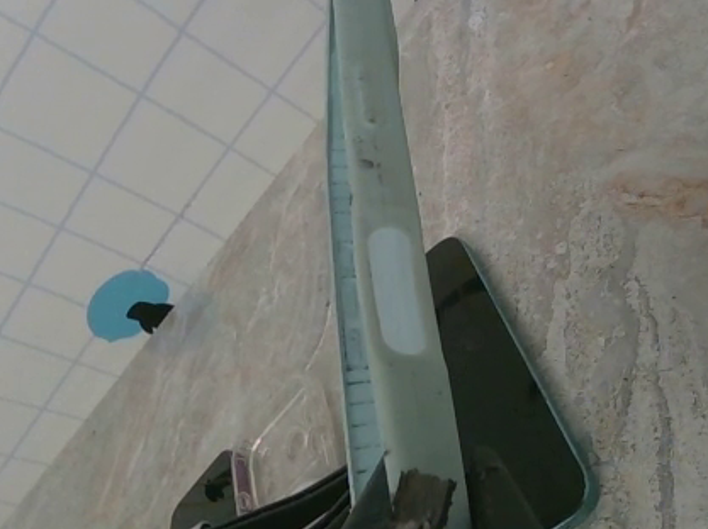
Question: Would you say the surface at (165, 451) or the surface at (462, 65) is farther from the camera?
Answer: I think the surface at (165, 451).

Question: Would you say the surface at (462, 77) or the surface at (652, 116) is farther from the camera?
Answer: I think the surface at (462, 77).

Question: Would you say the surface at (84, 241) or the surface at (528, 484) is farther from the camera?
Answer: I think the surface at (84, 241).

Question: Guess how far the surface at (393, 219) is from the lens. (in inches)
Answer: Looks like 4 inches.

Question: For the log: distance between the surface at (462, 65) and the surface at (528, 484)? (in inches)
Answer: Straight line: 10 inches.

